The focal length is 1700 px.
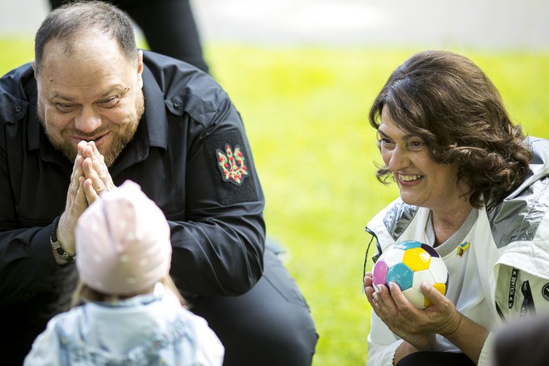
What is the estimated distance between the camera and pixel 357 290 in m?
9.15

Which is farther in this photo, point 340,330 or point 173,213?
point 340,330

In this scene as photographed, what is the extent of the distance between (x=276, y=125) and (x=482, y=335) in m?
8.21

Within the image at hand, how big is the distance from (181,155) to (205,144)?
10 centimetres

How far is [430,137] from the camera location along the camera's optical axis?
5.44 m

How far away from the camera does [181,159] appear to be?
634cm

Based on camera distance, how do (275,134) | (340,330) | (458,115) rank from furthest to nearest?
(275,134) → (340,330) → (458,115)

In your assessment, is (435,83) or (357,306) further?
(357,306)

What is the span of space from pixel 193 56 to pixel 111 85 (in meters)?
3.06

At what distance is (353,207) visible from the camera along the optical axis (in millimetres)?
11130

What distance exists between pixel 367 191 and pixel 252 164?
5.09m

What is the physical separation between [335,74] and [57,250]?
31.8ft

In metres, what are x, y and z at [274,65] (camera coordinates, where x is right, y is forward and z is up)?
(0.00, 15.82, 1.10)

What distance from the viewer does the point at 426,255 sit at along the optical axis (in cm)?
548

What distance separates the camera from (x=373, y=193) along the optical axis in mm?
11460

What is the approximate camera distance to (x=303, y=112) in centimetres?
1394

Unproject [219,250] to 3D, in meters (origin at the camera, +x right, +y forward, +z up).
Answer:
(-0.19, 6.02, -0.24)

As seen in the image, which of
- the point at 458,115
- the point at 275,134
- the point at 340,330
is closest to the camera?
the point at 458,115

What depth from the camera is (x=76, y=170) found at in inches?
219

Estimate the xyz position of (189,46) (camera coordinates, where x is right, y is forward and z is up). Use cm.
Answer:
(-44, 887, 71)

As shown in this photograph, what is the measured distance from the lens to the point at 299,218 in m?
10.9

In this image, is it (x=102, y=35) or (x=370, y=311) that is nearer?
(x=102, y=35)

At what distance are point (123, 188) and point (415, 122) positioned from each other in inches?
58.8
